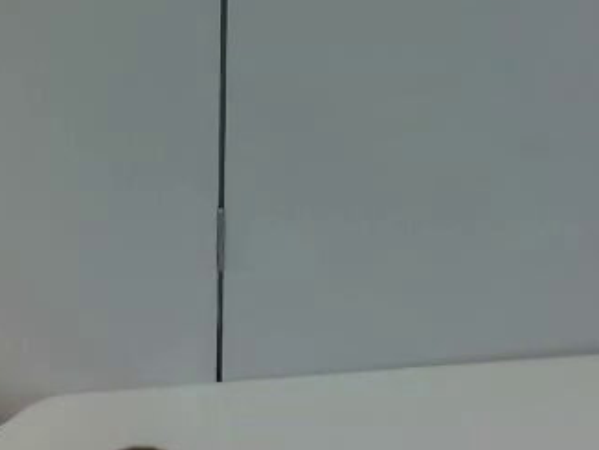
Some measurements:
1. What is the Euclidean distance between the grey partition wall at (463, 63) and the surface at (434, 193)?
I get 8.9 centimetres.
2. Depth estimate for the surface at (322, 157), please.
Somewhere near 63.4 centimetres.
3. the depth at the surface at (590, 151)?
66.8 centimetres from the camera.
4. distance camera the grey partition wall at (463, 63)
About 61.0 centimetres from the camera.
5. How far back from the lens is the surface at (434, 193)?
Estimated at 66.7 centimetres.
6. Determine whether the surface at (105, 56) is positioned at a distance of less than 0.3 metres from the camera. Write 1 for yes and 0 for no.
0
